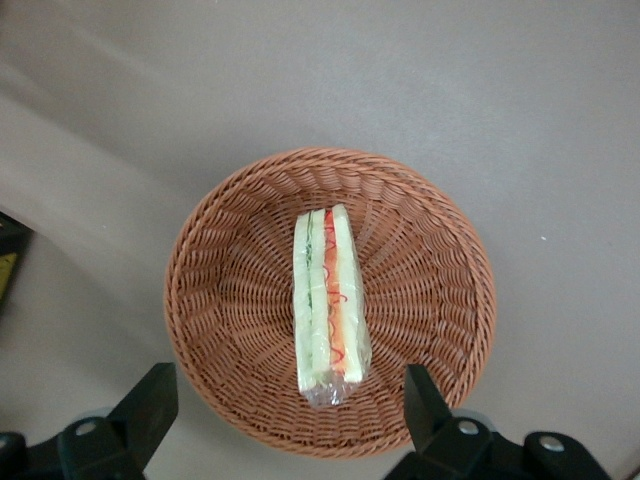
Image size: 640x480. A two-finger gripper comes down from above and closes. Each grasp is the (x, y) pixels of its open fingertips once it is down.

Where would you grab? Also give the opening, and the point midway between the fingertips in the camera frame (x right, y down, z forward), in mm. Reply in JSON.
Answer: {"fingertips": [[286, 327], [370, 320]], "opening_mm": 64, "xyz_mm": [4, 60, 293]}

